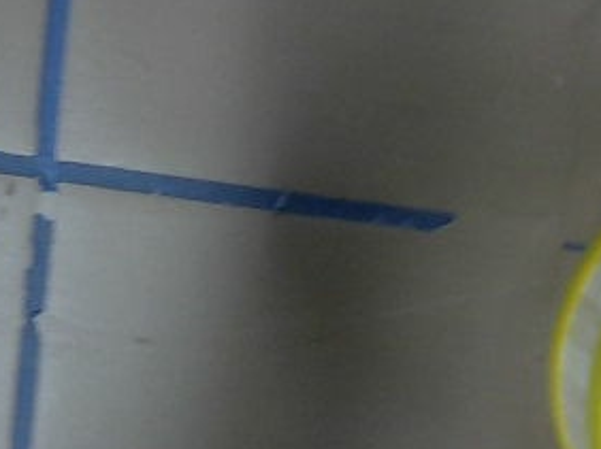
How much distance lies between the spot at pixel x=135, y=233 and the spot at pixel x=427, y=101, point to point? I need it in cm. 14.6
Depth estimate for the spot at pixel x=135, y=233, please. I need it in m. 0.453
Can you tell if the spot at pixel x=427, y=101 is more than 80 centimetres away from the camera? Nope.
